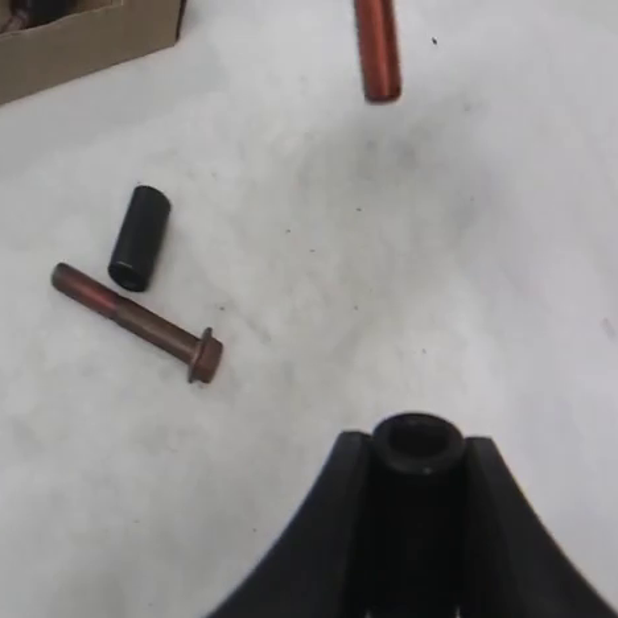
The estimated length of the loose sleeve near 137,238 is 4.4 centimetres.
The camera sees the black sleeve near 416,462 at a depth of 10.0 centimetres.
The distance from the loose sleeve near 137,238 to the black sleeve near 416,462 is 19.5 centimetres.
